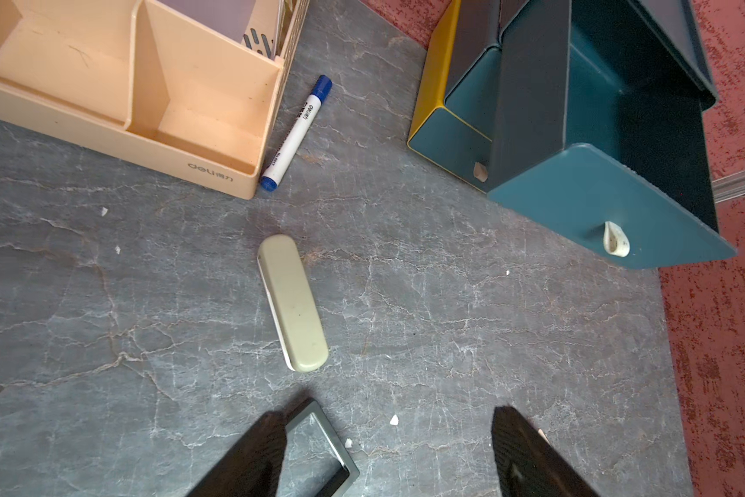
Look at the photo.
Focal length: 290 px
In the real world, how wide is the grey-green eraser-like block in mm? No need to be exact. 32 mm.
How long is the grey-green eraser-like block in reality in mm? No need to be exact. 104 mm.
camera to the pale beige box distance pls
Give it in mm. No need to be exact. 207 mm.
